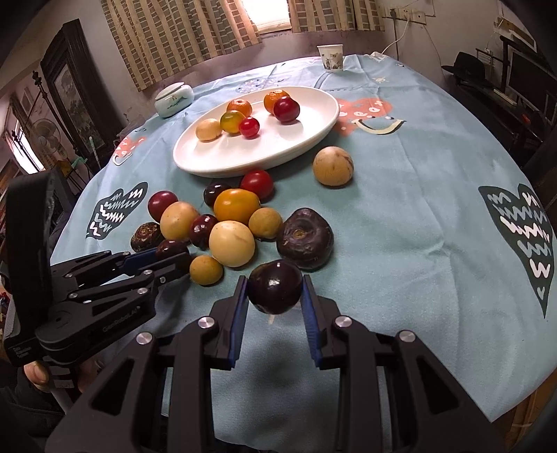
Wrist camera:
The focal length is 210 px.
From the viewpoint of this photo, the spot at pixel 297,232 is 16.1 centimeters away.
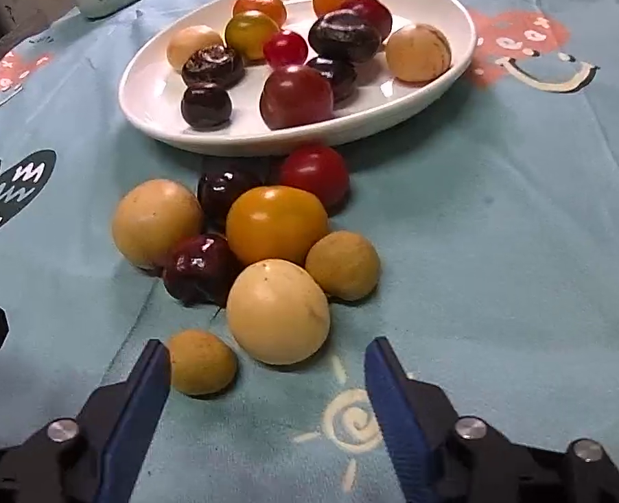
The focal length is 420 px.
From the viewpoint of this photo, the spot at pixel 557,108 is 21.8 centimeters away.
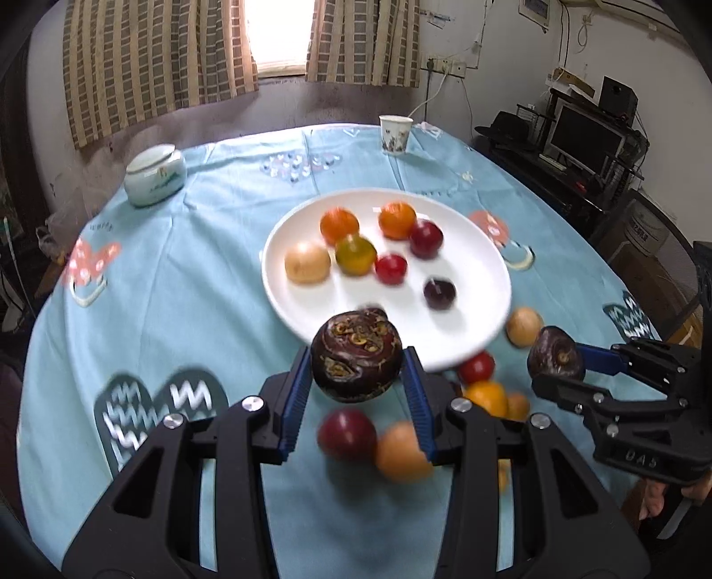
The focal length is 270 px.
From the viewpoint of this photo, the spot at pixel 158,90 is 60.7 centimeters away.
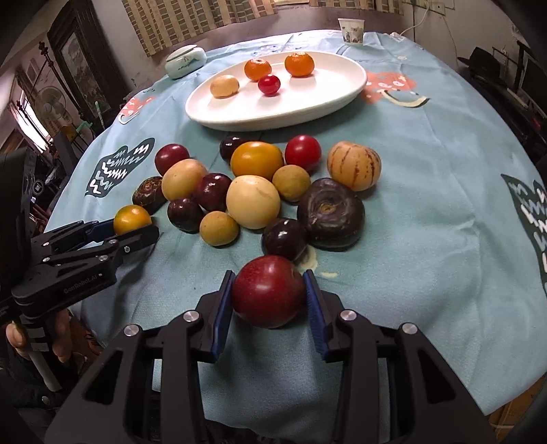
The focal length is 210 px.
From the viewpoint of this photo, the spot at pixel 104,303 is 13.9 centimeters away.
